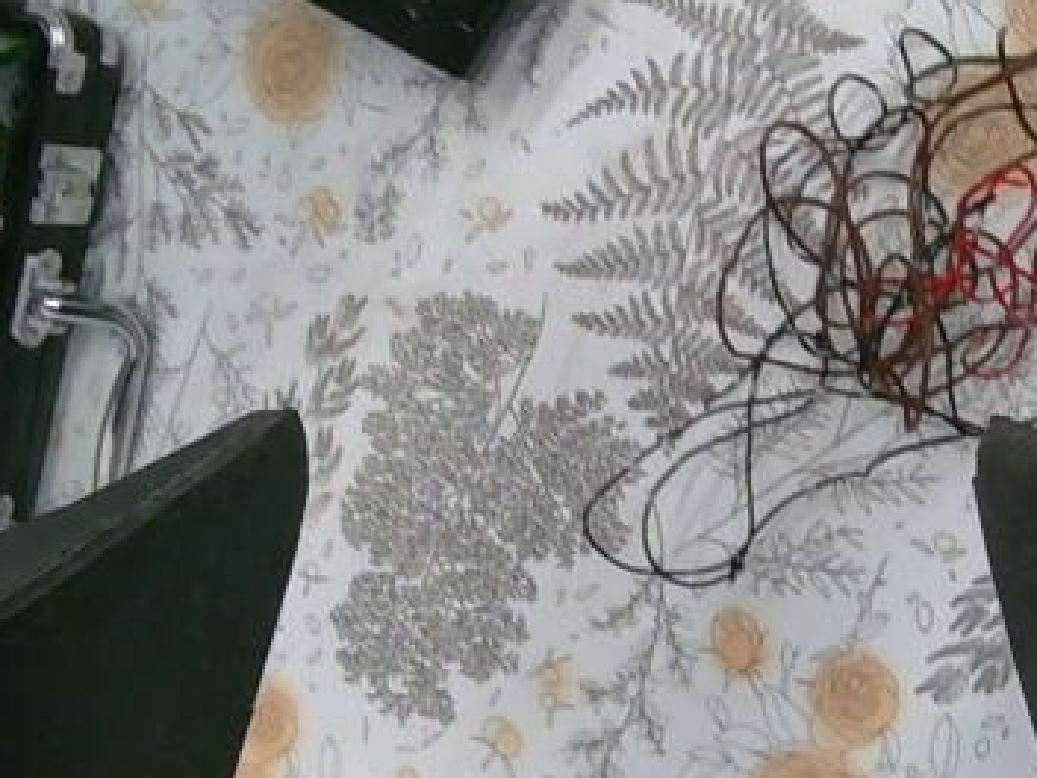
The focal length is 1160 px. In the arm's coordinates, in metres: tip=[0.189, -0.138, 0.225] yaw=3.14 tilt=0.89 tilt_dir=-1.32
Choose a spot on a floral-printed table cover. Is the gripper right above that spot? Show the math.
Floral-printed table cover: at (534, 776)
Spot straight below the gripper: (856, 343)
Error right in the picture ≈ -0.109 m
Error up in the picture ≈ -0.151 m
Picture right, in the arm's axes = (cos(yaw), sin(yaw)) = (cos(3.14), sin(3.14)) = (-1.000, 0.002)
Picture up, in the arm's axes = (-sin(yaw), cos(yaw)) = (-0.002, -1.000)
Move = error right * picture right + error up * picture up = -0.109 * (-1.000, 0.002) + (-0.151) * (-0.002, -1.000) = (0.109, 0.151) m
Goal = tip + move = (0.189, -0.138) + (0.109, 0.151) = (0.298, 0.013) m
Distance to move = sqrt(0.109^2 + 0.151^2) = 0.186 m
Lined up (within 0.02 m)? 0.186 >= 0.02, so no
